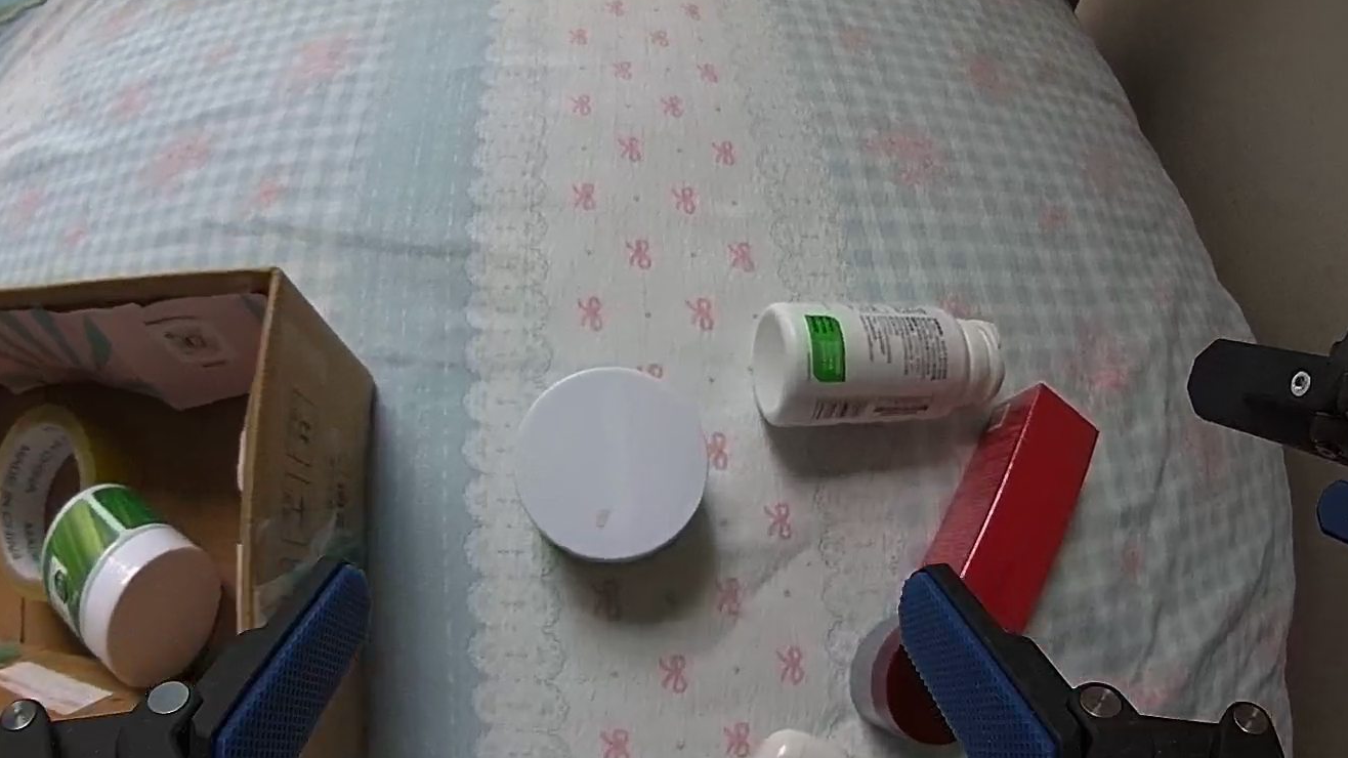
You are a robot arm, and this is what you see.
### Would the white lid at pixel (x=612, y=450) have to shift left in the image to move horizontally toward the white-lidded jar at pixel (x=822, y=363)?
no

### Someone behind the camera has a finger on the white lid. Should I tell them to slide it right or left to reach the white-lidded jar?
right

